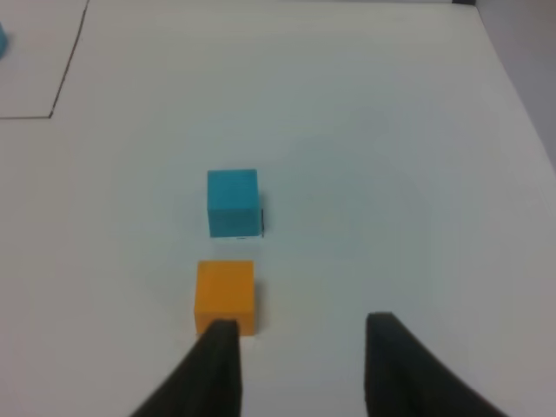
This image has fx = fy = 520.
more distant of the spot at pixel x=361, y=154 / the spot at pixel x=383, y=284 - the spot at pixel x=361, y=154
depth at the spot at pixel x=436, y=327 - 383 mm
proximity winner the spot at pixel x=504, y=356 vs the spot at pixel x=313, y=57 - the spot at pixel x=504, y=356
